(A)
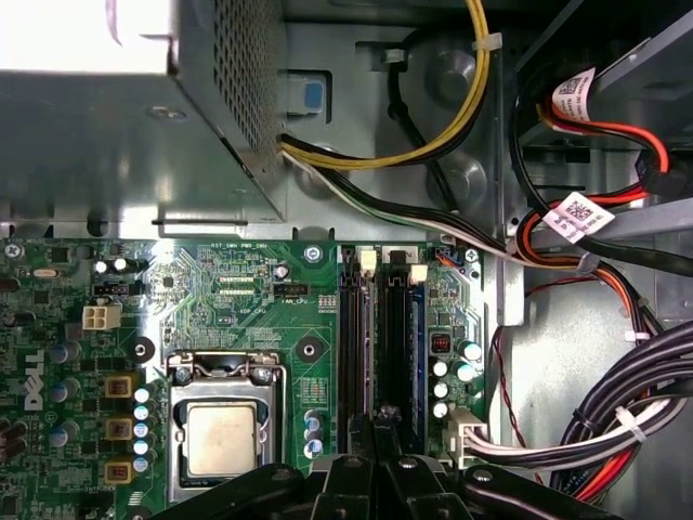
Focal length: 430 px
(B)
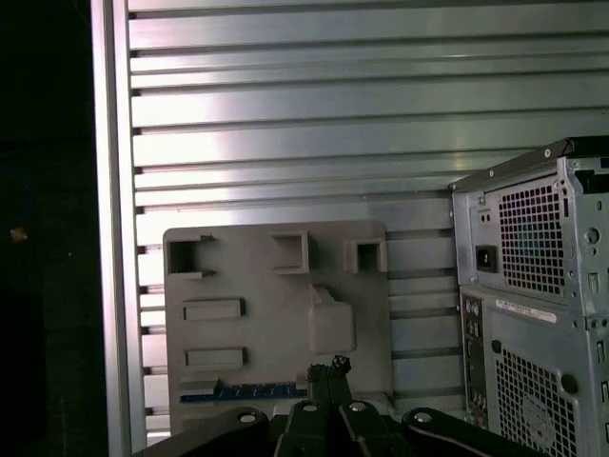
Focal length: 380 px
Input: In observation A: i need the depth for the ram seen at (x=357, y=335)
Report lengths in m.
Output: approx. 0.192 m
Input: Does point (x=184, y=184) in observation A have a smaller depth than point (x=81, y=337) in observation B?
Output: yes
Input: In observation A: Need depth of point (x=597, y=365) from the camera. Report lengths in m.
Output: approx. 0.219 m
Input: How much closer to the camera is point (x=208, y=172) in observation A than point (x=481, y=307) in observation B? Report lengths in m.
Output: 0.220 m
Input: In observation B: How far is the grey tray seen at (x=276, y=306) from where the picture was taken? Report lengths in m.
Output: approx. 0.365 m
